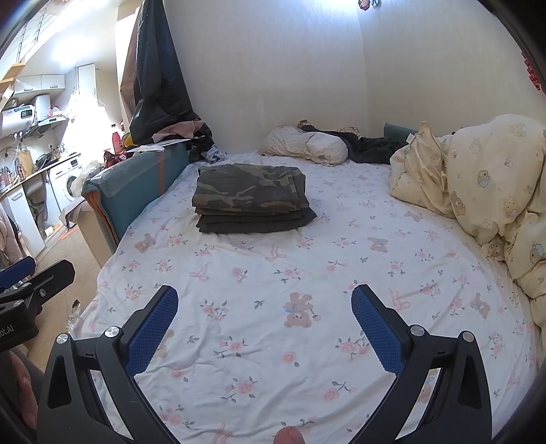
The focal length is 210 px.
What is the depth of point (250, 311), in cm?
32.7
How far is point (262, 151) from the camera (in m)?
1.333
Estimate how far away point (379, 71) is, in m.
1.097
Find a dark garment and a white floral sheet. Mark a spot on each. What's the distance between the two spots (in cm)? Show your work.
Dark garment: at (228, 227), depth: about 51.3 cm
White floral sheet: at (238, 369), depth: about 23.9 cm
Offset in the image plane: about 20.2 cm
Depth offset = 51.3 - 23.9 = 27.4 cm
Total distance = sqrt(offset in the image plane^2 + depth offset^2) = sqrt(20.2^2 + 27.4^2) = 34.0 cm
